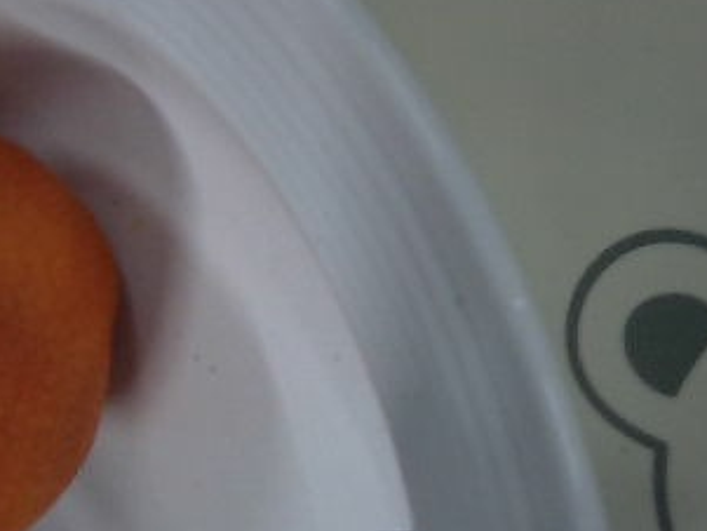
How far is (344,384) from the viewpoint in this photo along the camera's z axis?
162 millimetres

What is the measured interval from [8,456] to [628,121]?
101mm

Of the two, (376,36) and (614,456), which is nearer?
(376,36)

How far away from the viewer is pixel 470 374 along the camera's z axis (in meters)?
0.11

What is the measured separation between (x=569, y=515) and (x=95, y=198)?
101mm

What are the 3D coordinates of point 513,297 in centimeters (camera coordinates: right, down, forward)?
(1.6, 0.3, 10.9)

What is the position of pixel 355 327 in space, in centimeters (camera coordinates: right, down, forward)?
(0.0, 0.7, 11.8)

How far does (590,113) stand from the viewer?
160 millimetres

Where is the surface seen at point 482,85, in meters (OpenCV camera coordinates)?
(0.020, -0.028, 0.168)

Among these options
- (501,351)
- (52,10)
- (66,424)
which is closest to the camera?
(501,351)

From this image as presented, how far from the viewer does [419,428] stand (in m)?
0.12

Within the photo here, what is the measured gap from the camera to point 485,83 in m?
0.17

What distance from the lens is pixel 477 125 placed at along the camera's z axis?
171mm

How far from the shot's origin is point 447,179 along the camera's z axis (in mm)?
110

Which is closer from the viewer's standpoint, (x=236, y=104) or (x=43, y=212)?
(x=236, y=104)

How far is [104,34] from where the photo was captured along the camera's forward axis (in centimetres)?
14.6

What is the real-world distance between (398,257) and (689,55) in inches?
2.48

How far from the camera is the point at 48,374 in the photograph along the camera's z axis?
166 mm

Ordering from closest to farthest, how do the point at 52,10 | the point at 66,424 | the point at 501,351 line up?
the point at 501,351 < the point at 52,10 < the point at 66,424

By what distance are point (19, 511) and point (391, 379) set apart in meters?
0.07

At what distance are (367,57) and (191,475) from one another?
0.10 meters

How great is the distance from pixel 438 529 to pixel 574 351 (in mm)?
63
